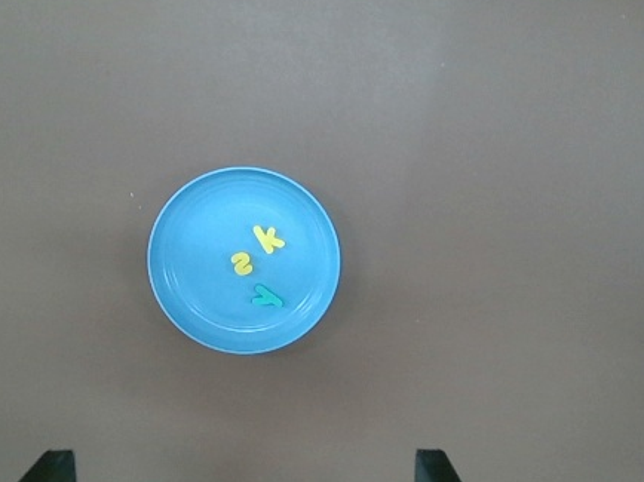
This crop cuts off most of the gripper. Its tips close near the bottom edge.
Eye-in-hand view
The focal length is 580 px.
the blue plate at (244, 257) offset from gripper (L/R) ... Left: 3.2 centimetres.
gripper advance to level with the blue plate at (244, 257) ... 44.5 centimetres.
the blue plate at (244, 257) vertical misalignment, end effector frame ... Up: 1.1 centimetres.
